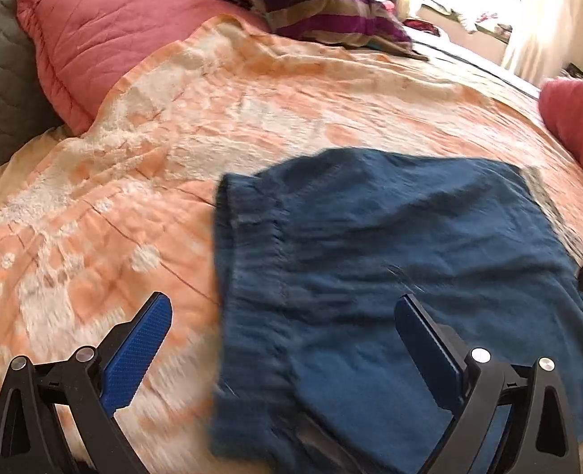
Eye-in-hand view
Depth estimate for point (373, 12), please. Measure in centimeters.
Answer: 55.2 centimeters
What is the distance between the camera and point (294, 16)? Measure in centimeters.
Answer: 45.0 centimeters
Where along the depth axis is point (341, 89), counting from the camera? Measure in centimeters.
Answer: 41.8 centimeters
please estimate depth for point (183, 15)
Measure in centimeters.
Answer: 34.4 centimeters
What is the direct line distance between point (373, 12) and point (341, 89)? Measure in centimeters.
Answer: 41.8 centimeters
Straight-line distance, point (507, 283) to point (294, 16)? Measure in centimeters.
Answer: 60.5 centimeters
